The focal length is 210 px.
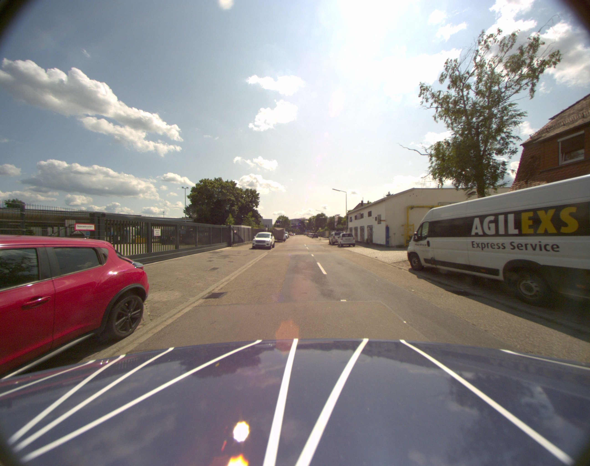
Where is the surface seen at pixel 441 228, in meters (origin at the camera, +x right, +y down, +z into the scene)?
(4.75, -0.24, 6.78)

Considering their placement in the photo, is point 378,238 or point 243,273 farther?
point 378,238

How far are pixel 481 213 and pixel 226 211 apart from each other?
42.3 m

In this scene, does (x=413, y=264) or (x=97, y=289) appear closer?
(x=97, y=289)

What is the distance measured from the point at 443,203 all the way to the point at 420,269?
52.0ft

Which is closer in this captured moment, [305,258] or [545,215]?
[545,215]

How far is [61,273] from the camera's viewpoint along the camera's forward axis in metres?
2.79

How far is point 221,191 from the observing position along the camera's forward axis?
41631 millimetres

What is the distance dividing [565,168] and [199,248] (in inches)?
817

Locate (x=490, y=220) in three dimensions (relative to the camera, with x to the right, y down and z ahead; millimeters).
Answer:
(4754, -362, 5063)

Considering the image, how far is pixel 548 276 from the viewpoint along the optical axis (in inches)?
158

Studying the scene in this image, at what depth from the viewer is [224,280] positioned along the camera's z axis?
7.73 metres

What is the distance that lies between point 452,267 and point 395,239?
14579 millimetres

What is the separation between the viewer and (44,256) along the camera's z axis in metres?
2.43

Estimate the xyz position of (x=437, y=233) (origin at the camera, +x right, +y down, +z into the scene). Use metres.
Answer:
(4.73, -0.07, 6.92)

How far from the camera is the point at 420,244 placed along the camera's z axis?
7.93 metres

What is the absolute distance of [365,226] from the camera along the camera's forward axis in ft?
86.0

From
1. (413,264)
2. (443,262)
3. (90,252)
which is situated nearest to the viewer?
(90,252)

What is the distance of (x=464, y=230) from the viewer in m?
5.80

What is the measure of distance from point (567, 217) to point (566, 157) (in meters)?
11.5

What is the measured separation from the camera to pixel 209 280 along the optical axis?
7468 mm

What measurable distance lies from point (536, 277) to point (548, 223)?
1.08 metres

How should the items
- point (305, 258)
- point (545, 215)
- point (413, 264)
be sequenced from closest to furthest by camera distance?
1. point (545, 215)
2. point (413, 264)
3. point (305, 258)
